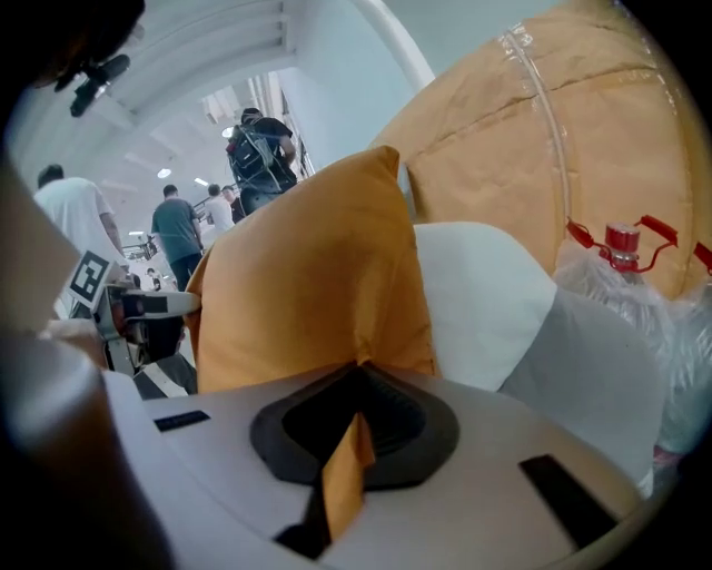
Q: Quick sanity check: the spot at pixel (501, 186) more than 70 cm out from the camera? Write 1 for yes and 0 for no.
A: 0
Q: Depth reading at the spot at pixel (503, 341)?
A: 15.6 cm
Q: What's the range from the camera to the spot at pixel (255, 193)?
A: 98.1 cm
Q: How far off is the spot at pixel (225, 206) from whoever took this picture?
A: 185.9 cm
Q: What's the camera's distance to the spot at pixel (292, 149)?
A: 104.1 cm
